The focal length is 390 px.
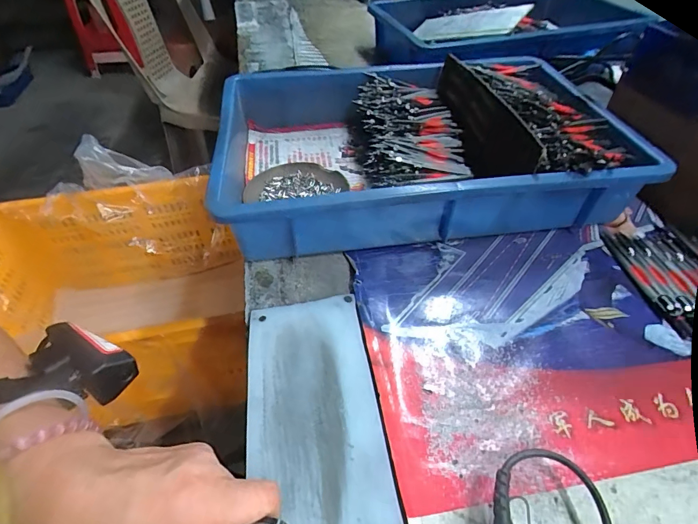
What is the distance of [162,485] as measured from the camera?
0.644ft

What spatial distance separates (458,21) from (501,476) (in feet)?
2.556

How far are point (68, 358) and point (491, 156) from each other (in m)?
0.426

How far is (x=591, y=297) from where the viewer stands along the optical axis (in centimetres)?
36.4

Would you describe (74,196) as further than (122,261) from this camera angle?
No

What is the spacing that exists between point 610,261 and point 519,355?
0.162 m

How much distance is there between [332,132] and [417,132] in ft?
0.490

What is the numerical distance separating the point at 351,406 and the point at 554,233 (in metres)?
0.292

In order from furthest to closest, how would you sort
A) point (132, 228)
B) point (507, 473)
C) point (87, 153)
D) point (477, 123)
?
point (132, 228)
point (87, 153)
point (477, 123)
point (507, 473)

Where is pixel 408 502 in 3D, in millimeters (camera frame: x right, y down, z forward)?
(37, 151, 245)

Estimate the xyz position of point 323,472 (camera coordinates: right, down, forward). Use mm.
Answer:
(-17, 137, 254)

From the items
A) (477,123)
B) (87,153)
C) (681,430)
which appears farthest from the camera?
(87,153)

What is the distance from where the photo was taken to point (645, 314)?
0.353 m

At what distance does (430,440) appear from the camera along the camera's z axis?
0.275 meters

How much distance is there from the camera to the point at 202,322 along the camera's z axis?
1.690 feet

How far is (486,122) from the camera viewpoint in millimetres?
443

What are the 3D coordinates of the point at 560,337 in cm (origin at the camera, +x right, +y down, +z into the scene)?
(18.0, 6.5, 33.4)

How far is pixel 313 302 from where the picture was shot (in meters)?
0.348

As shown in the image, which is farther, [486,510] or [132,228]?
[132,228]

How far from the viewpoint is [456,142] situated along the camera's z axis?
0.465m

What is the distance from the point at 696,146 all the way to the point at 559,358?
0.269m

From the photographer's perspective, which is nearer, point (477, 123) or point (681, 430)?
point (681, 430)

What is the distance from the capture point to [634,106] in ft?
1.609
